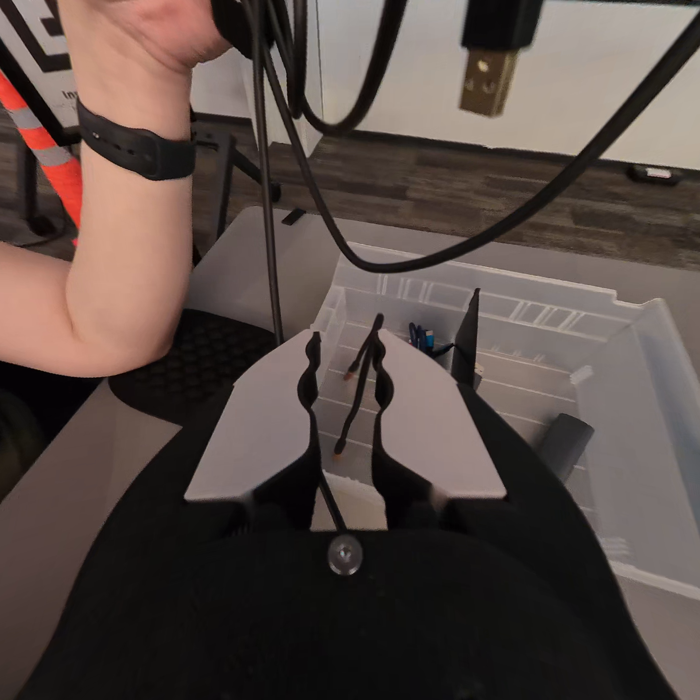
Distance from camera to the point at x=30, y=653: does it exceed 8.2 cm? Answer: Yep
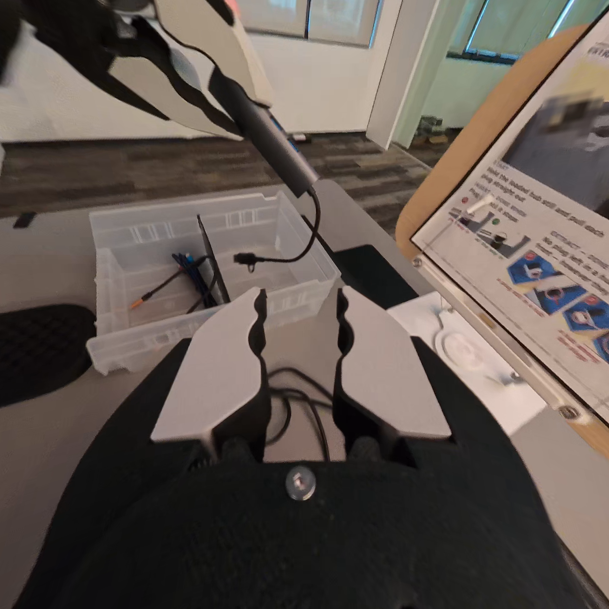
Distance from camera to the point at x=370, y=21: does it exceed 100 cm? Answer: Yep
